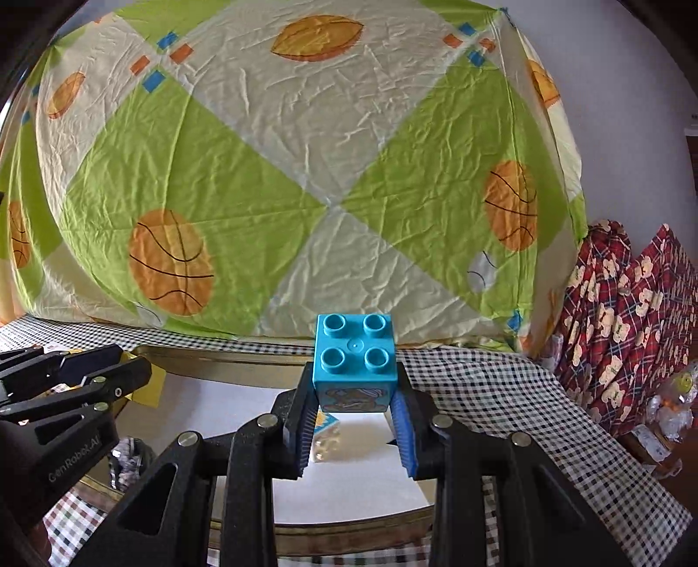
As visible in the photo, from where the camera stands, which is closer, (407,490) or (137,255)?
(407,490)

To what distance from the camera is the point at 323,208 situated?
1.136 feet

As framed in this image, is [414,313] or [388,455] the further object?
[414,313]

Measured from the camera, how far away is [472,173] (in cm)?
36.5

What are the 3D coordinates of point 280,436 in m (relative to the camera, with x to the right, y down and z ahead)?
(-0.023, 0.043, 0.075)

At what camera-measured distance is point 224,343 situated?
389mm

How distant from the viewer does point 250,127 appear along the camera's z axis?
0.971ft

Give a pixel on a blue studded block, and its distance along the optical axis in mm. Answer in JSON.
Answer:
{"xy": [354, 363], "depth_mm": 99}

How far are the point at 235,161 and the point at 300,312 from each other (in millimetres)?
236

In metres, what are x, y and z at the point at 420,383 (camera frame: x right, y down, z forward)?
(0.089, 0.108, 0.331)

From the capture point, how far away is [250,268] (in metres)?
0.350

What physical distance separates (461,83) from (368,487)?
56.6cm

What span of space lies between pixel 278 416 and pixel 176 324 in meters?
0.399

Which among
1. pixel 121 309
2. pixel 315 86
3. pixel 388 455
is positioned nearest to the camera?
pixel 388 455

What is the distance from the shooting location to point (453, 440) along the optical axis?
6.7 cm

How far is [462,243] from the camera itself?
391 mm

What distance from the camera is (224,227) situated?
328mm

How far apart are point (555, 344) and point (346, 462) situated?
55.8 centimetres
